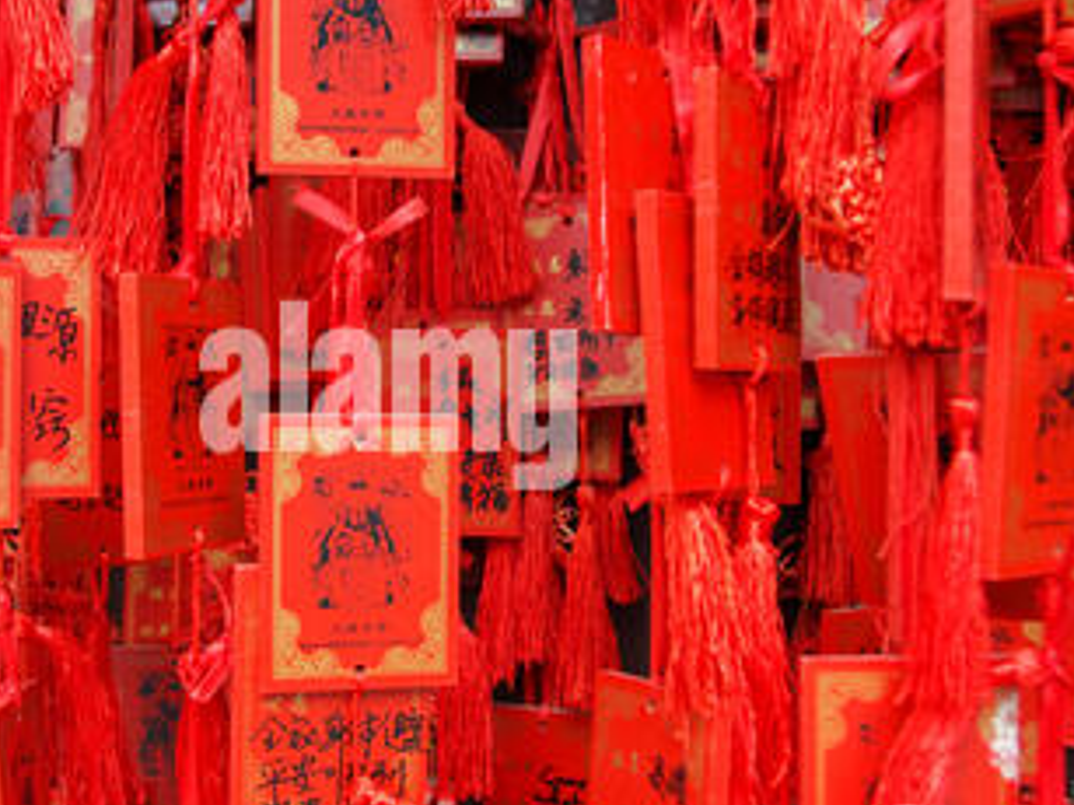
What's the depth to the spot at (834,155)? approximately 79.1 centimeters
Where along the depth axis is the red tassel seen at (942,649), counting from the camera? approximately 75.9 centimeters
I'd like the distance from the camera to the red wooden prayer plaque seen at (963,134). approximately 75.9 centimeters
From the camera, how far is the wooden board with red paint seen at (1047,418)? approximately 77.6 centimeters
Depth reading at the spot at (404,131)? approximately 83.8 centimeters
